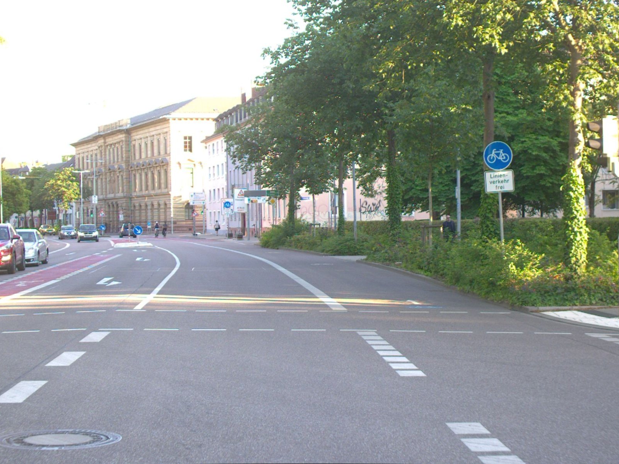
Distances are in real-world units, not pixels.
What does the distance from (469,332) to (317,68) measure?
28.1m

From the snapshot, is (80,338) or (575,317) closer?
(80,338)

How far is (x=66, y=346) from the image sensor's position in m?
15.9

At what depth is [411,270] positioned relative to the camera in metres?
38.4

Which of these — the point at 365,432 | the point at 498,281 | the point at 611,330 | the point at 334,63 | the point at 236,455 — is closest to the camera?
the point at 236,455

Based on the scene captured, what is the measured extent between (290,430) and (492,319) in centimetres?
1156

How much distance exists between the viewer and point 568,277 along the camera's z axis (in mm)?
23818

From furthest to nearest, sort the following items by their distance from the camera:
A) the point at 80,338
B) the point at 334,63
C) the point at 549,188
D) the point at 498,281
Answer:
1. the point at 549,188
2. the point at 334,63
3. the point at 498,281
4. the point at 80,338

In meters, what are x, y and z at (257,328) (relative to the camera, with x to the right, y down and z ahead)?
(-0.74, 1.36, 18.91)

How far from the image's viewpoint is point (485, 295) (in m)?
27.2

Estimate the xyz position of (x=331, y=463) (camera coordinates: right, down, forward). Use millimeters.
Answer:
(141, 1449, 8363)

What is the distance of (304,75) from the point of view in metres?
43.9

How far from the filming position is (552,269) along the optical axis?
2678 cm

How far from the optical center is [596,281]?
888 inches

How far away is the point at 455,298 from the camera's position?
1056 inches

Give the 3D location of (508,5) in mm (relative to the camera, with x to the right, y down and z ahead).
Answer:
(3346, -3782, 22253)

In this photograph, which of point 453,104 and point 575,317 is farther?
point 453,104

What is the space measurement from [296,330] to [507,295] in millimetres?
7662

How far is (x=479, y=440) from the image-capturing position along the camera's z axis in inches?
361

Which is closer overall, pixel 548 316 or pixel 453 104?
pixel 548 316

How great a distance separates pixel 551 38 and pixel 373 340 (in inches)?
287

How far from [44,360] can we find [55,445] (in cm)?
580

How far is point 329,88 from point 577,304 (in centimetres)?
2471
